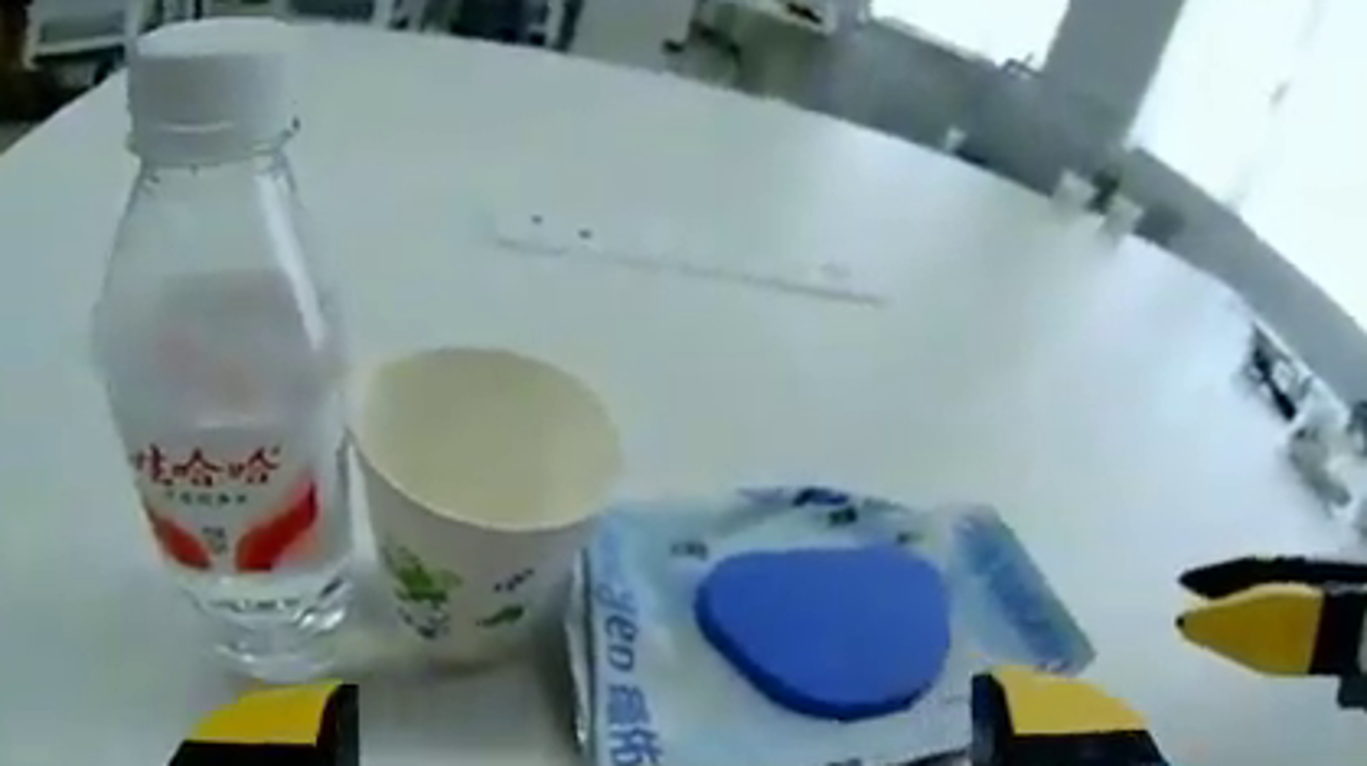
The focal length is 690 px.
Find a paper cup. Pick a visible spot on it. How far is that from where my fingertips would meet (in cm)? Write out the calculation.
Where the fingertips would meet: pixel (630, 661), depth ≈ 12.4 cm
Paper cup: pixel (487, 444), depth ≈ 20.5 cm
Forward = object depth - fingertip depth = 20.5 - 12.4 = 8.1 cm
Right of the fingertips ≈ -4.5 cm
Down from the fingertips ≈ -3.5 cm
Distance = sqrt(forward^2 + right^2 + down^2) = sqrt(8.1^2 + (-4.5)^2 + (-3.5)^2) = 9.9 cm
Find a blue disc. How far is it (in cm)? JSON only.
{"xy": [833, 633], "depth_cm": 23.6}
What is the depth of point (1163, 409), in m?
0.530
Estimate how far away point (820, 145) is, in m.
0.843
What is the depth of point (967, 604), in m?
0.266
